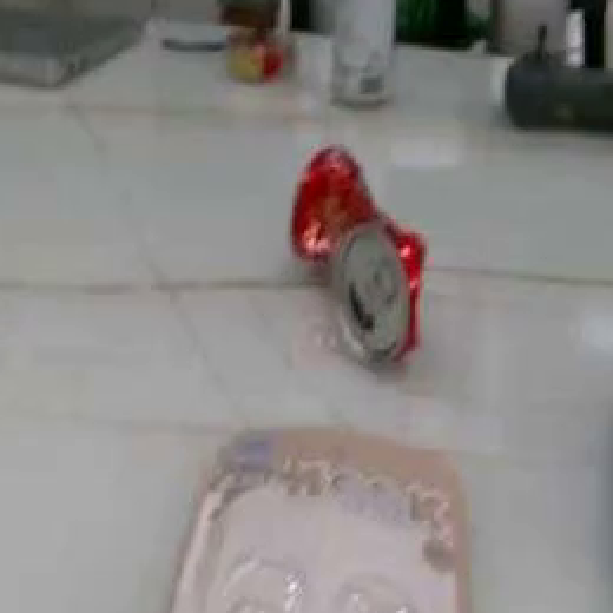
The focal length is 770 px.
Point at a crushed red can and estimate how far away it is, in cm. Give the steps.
Location: (383, 298)
Endpoints: (311, 161), (415, 345)
Size in pixels = √((415 − 311)² + (345 − 161)²) = 211 px
Physical size ≈ 11.3 cm
Distance = focal length × physical size / size in pixels = 770 × 11.3 / 211 = 41.2 cm
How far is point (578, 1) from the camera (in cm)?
95.7
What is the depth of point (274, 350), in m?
0.41
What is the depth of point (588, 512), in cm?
31.4
